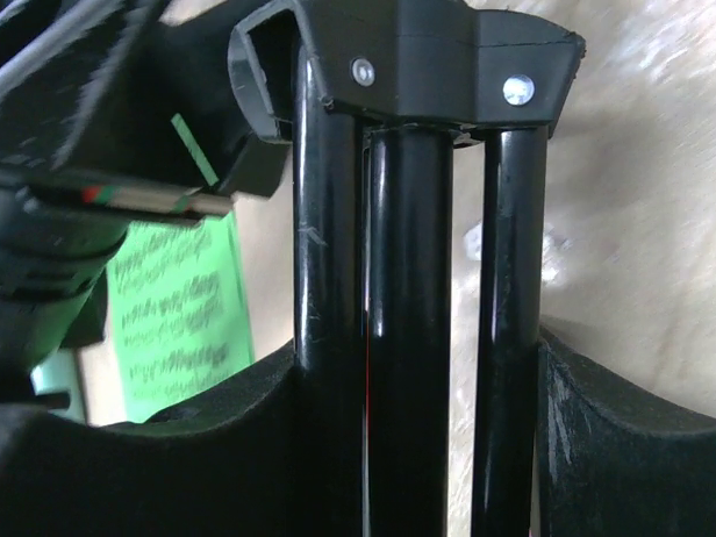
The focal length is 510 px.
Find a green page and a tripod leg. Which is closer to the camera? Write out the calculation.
Green page: pixel (179, 319), depth ~ 31.5 cm
Tripod leg: pixel (517, 147), depth ~ 10.2 cm
Compare the depths: 10.2 < 31.5
Answer: tripod leg
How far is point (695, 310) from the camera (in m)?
0.121
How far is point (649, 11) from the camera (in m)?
0.124
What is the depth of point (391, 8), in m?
0.091
